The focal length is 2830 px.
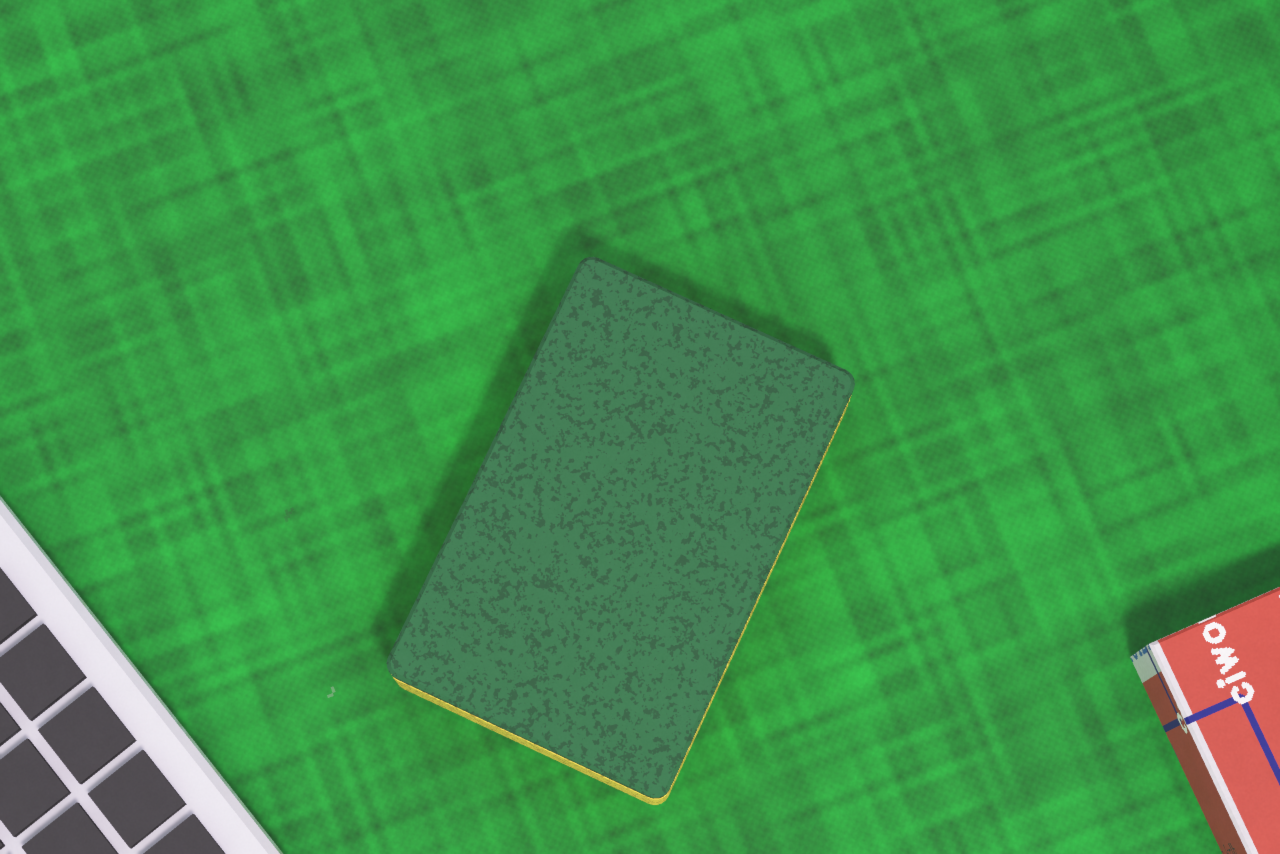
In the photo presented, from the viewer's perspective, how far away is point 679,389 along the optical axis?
25.98 inches

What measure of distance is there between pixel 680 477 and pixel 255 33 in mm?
160

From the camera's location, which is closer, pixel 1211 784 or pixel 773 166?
pixel 1211 784

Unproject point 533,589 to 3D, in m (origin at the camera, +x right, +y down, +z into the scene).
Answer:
(-0.024, 0.037, 0.650)

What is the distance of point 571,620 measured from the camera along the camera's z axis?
25.54 inches

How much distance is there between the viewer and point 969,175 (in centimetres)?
69.9

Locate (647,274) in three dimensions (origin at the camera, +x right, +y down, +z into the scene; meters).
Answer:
(0.002, -0.037, 0.693)

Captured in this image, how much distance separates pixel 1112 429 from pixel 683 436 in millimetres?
108

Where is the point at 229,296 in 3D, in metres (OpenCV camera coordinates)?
(-0.100, -0.032, 0.692)

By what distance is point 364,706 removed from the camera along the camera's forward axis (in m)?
0.67

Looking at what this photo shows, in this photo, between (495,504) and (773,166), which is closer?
(495,504)

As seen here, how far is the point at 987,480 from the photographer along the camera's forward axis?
0.68 meters

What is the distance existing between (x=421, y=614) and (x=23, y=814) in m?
0.10

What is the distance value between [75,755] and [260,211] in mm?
141

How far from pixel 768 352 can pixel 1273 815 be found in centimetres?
15.6

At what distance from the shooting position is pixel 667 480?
2.150 ft

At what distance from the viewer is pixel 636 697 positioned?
64.5cm

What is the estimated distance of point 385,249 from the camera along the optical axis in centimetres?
69.4

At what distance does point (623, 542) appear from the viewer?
2.141 feet

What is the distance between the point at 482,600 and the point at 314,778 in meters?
0.06
